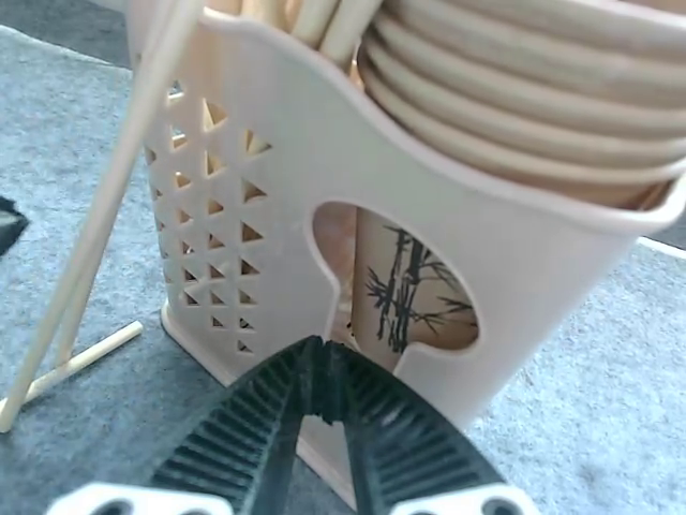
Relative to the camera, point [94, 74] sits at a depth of 0.361 metres.
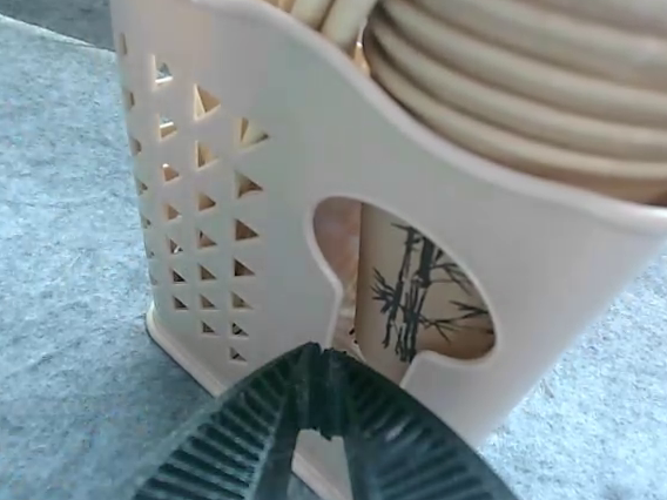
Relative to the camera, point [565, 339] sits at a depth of 0.098 metres.
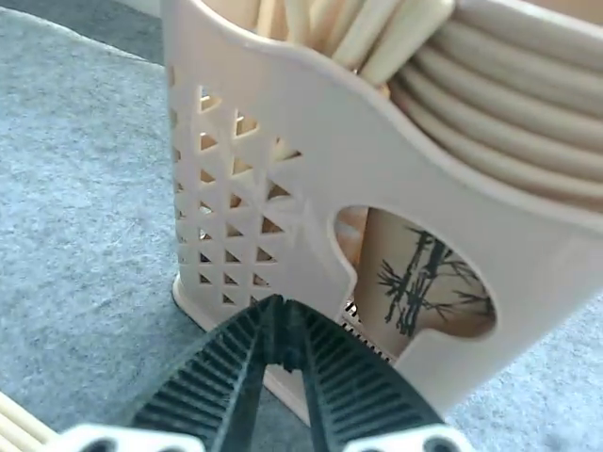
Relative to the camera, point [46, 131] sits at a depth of 0.292 metres.
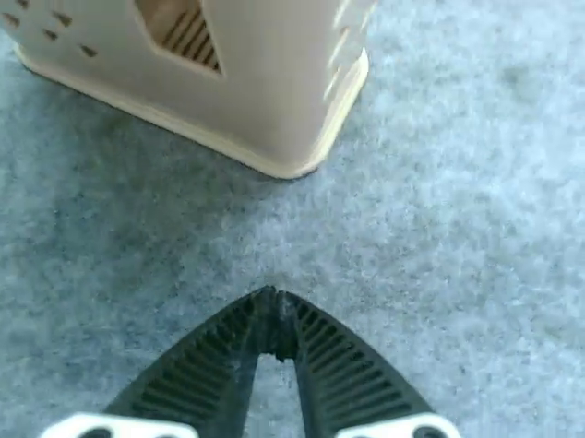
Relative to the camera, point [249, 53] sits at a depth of 0.097 metres.
